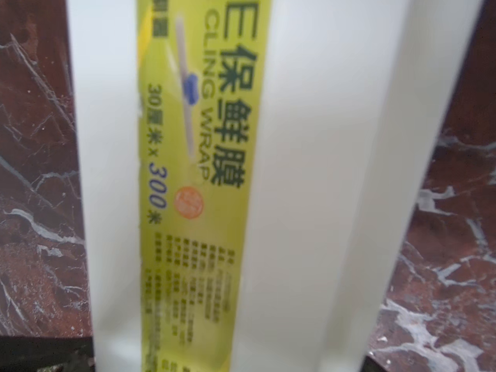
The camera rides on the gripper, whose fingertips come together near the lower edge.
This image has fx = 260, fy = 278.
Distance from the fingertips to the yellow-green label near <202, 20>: 9.8 cm.
